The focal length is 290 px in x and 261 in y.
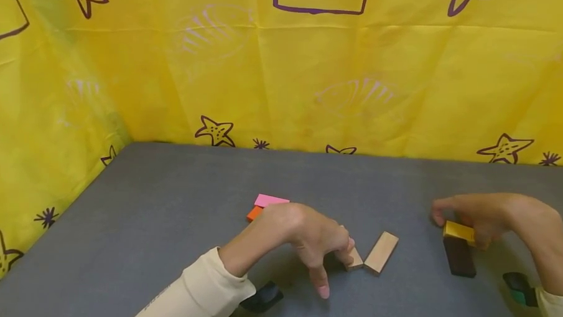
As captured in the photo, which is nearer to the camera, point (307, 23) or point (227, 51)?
point (307, 23)

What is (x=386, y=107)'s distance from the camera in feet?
1.876

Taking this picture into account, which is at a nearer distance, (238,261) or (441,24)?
(238,261)

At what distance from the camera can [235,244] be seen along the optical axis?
0.341m

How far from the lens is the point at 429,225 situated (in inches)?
19.91

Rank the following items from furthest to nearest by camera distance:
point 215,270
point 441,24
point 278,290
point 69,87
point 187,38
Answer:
point 69,87, point 187,38, point 441,24, point 278,290, point 215,270

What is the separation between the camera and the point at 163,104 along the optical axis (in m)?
0.624

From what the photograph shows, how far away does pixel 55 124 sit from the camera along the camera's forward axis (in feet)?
1.671

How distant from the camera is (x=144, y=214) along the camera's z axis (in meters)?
0.537

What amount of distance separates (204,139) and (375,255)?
0.461 metres

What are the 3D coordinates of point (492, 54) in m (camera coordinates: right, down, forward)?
(0.362, -0.198, 0.482)

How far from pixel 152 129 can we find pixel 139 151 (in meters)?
0.068

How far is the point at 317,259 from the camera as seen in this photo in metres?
0.354

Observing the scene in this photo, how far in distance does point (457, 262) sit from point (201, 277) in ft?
1.224

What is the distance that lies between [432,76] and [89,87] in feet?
2.275

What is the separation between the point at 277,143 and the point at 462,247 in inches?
16.09

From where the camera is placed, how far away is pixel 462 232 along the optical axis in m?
0.478

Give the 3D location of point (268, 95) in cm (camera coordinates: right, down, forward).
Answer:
(-2.7, -14.2, 57.9)

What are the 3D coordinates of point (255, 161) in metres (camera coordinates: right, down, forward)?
(-0.058, 0.008, 0.648)

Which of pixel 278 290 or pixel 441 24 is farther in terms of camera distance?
pixel 441 24

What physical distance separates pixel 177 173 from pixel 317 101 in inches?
13.36

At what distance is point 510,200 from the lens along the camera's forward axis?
0.366 m

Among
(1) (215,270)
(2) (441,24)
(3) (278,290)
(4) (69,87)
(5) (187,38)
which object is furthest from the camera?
(4) (69,87)
